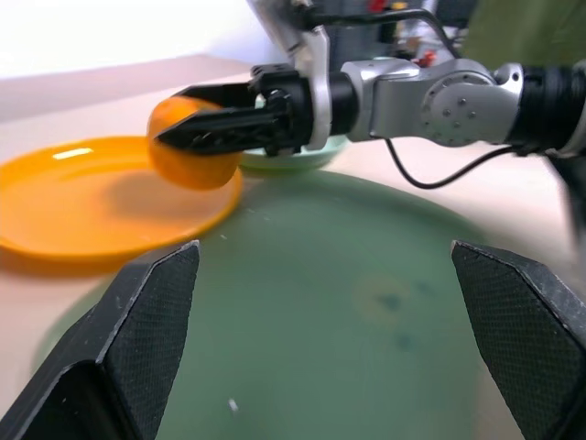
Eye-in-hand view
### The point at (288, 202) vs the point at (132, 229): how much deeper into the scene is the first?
0.058 metres

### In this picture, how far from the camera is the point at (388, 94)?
0.267 metres

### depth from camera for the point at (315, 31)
0.243 metres

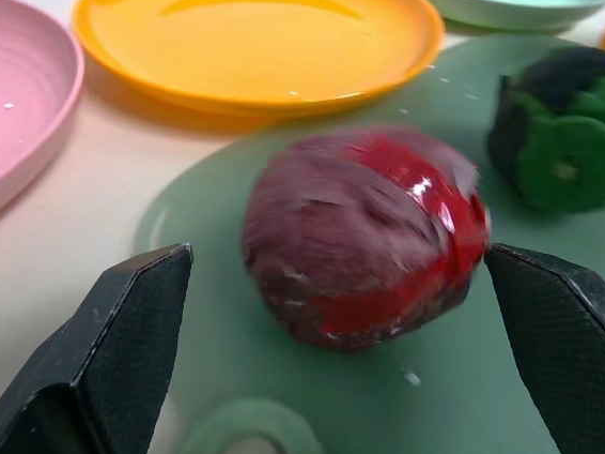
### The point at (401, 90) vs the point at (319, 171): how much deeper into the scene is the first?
0.118 metres

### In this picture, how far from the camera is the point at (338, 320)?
0.101 metres

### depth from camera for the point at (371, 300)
0.093 metres

